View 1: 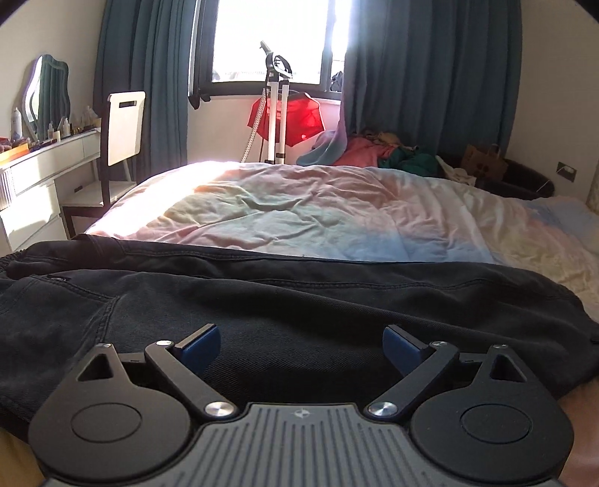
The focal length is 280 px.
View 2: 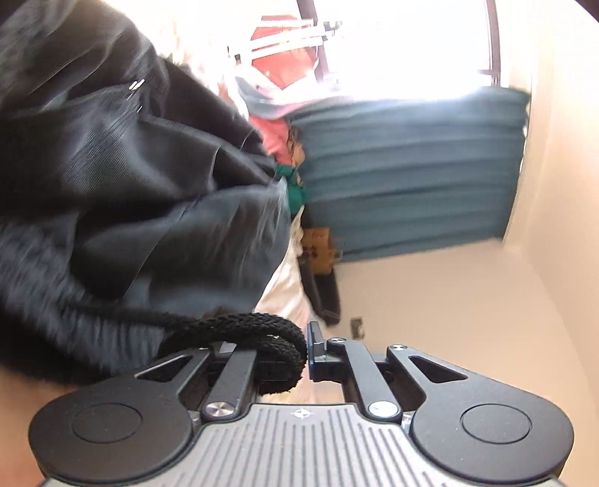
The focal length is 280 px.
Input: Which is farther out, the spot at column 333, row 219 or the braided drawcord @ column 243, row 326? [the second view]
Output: The spot at column 333, row 219
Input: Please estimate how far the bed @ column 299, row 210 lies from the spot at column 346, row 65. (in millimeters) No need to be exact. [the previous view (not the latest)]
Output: 1333 mm
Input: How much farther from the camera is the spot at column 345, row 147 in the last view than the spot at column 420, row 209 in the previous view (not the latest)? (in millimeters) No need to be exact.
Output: 975 mm
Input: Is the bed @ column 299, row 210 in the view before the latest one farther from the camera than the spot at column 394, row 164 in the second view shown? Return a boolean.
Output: False
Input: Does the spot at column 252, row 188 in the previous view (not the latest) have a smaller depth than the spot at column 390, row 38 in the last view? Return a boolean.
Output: True
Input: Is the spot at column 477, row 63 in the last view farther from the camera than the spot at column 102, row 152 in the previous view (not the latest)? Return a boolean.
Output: True
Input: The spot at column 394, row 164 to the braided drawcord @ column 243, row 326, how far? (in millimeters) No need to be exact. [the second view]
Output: 1862 mm
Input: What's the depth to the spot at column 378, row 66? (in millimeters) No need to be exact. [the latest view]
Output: 1448 mm
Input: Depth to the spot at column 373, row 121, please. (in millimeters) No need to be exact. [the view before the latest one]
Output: 1644 mm
